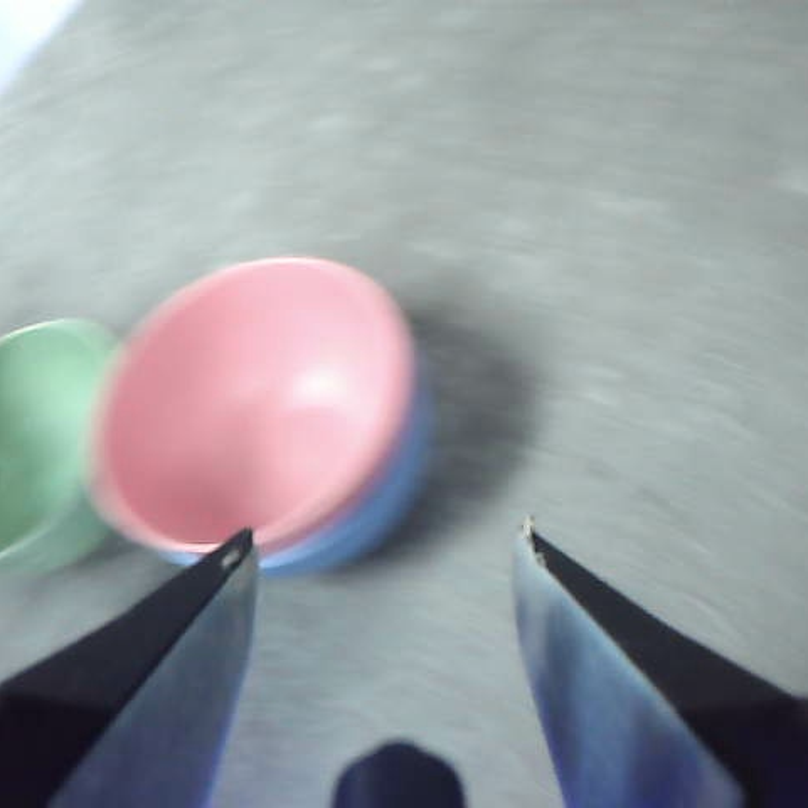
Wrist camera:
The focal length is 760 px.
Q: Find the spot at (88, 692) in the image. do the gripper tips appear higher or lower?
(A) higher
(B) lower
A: A
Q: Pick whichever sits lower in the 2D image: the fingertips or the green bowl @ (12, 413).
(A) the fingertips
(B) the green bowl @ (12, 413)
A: A
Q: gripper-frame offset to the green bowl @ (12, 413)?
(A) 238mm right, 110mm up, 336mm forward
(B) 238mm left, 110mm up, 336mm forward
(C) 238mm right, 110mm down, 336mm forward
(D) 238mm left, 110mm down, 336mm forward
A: D
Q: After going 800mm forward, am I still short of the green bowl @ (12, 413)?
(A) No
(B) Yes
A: A
